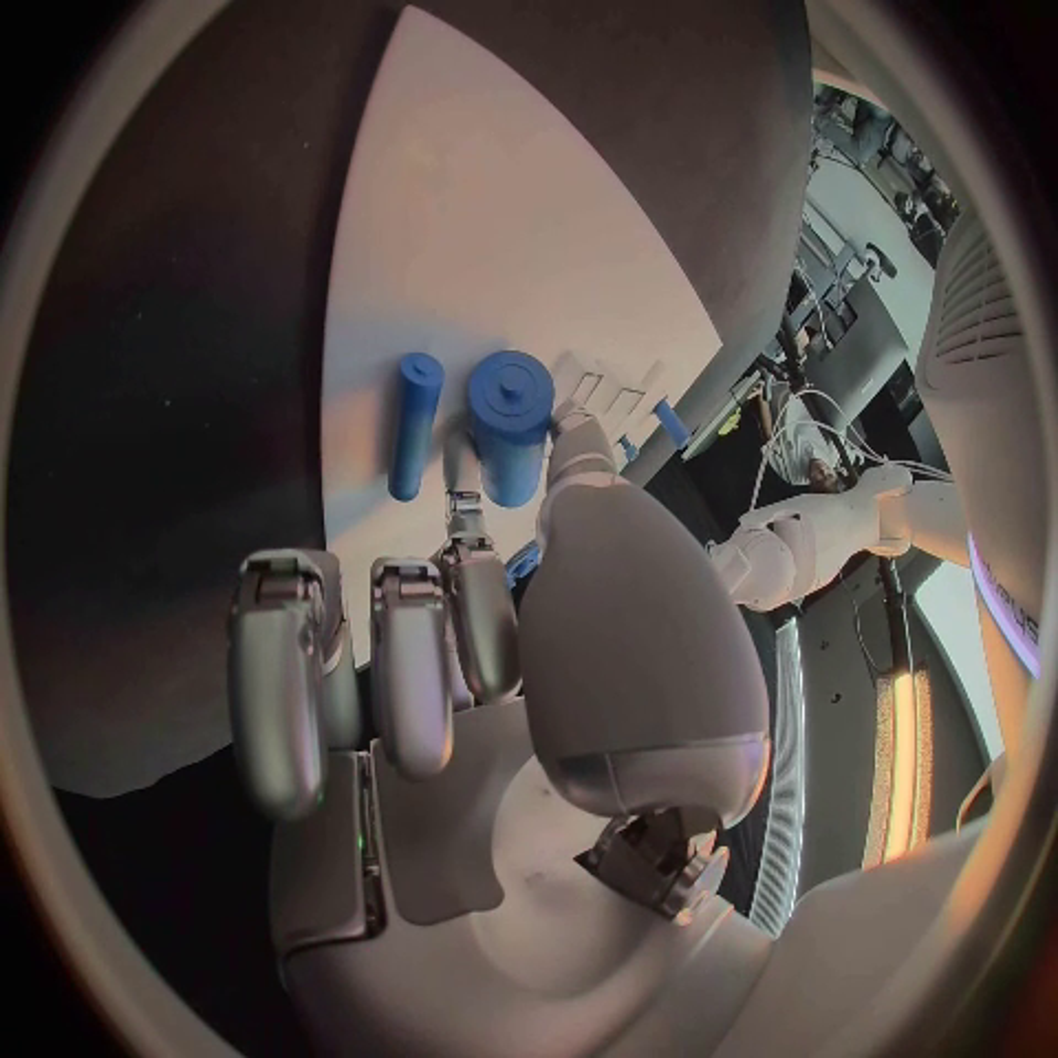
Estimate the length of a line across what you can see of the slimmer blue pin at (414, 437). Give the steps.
True size ≈ 4.9 cm
Endpoints: (408, 502), (423, 353)
Size in pixels = √((423 − 408)² + (502 − 353)²) = 150 px
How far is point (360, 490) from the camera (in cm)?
11.7
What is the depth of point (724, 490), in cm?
231.2
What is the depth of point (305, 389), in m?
0.073
